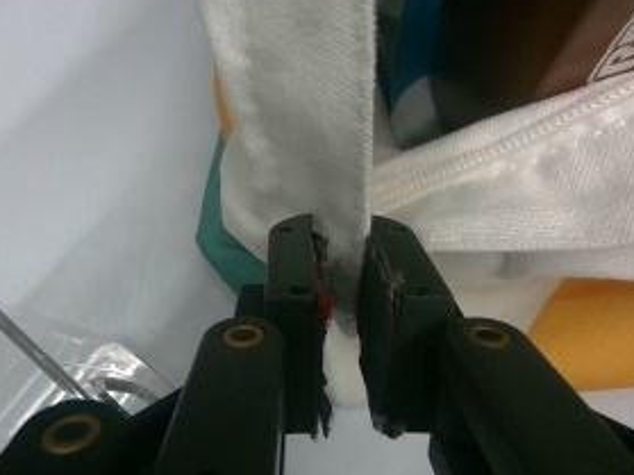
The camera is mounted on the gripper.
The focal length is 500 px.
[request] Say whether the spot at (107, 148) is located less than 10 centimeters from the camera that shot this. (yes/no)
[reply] no
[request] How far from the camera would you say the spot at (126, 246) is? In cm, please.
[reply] approximately 18.0 centimeters
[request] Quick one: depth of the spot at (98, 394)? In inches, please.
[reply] approximately 6.5 inches
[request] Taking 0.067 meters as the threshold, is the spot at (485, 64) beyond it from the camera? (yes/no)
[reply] yes
